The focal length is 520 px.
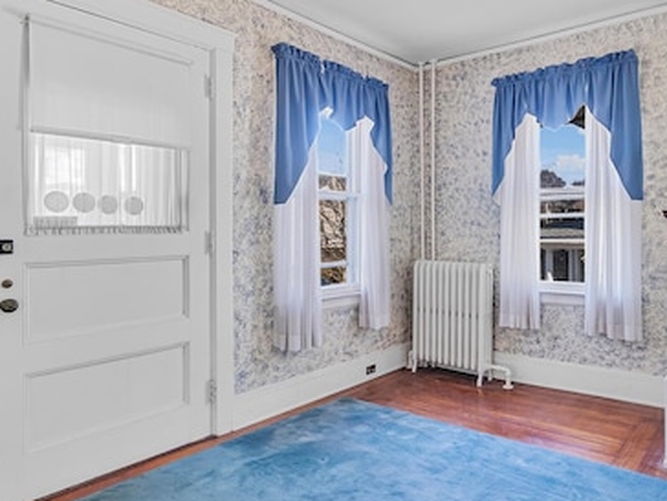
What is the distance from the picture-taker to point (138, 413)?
289cm

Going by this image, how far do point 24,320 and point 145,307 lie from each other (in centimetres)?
51

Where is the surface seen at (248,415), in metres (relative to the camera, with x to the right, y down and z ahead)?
(-0.47, 0.97, 3.32)

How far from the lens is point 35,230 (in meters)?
2.55

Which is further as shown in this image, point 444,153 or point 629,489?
point 444,153

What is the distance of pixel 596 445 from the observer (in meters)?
2.68

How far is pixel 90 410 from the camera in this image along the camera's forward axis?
274cm

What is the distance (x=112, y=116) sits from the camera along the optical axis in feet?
8.92

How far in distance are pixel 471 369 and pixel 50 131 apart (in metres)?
3.02

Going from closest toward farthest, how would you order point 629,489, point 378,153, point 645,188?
point 629,489
point 645,188
point 378,153

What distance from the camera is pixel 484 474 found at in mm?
2475

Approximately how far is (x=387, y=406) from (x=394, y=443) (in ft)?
1.93

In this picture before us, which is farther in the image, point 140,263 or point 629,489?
point 140,263

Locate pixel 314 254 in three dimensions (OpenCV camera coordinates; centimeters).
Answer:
(-10, 2, 348)

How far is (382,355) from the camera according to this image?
4209 mm

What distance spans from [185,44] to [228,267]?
4.07 feet

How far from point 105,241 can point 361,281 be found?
1.82m

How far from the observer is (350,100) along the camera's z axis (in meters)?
3.77

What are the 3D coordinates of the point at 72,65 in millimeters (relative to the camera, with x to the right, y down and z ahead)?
(-1165, -859, 2591)

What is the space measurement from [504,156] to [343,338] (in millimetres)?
1827

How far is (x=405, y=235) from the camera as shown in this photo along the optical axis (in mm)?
4354

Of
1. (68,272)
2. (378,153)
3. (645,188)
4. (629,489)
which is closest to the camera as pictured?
(629,489)

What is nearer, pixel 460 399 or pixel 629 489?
pixel 629 489
